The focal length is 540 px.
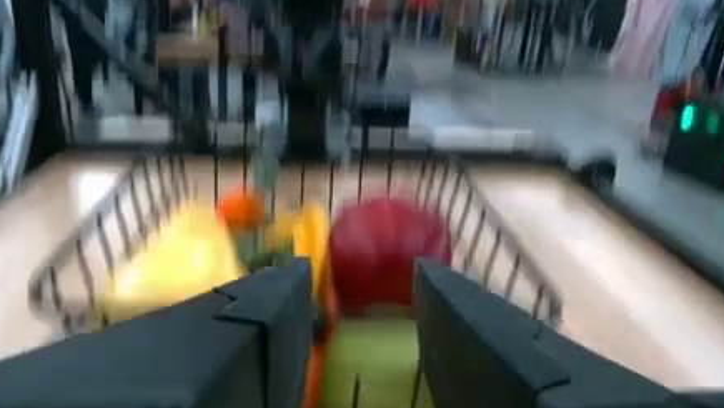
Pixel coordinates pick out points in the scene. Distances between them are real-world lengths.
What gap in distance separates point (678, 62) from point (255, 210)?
454.8cm

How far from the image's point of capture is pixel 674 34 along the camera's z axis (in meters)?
4.20

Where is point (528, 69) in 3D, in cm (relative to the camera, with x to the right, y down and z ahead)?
(140.4, -115.0, 468.7)

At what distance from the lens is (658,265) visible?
1.800 feet

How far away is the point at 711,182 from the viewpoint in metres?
3.19

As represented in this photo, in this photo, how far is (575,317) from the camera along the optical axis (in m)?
0.45

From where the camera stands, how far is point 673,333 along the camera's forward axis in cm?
43.8

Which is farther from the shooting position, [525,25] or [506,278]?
[525,25]

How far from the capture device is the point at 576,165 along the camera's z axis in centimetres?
78.0

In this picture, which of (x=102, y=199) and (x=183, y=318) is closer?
(x=183, y=318)

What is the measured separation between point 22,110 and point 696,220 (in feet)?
9.82

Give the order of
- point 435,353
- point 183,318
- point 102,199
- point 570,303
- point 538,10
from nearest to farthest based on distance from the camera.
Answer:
point 183,318, point 435,353, point 570,303, point 102,199, point 538,10

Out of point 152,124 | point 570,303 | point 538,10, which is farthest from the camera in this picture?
point 538,10

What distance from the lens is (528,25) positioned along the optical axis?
454.4cm

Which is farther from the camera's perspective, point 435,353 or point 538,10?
point 538,10

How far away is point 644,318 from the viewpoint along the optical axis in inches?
17.93

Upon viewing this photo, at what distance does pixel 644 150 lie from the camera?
3.79 m

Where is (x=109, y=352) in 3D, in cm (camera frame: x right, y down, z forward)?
(-2.5, 1.5, 5.2)

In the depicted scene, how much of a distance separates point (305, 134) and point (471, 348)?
0.67 meters

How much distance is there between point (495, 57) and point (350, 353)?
15.424ft

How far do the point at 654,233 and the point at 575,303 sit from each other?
0.20 m

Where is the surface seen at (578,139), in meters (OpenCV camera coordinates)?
(1.451, -0.441, 3.757)

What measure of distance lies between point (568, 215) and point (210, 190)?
16.69 inches
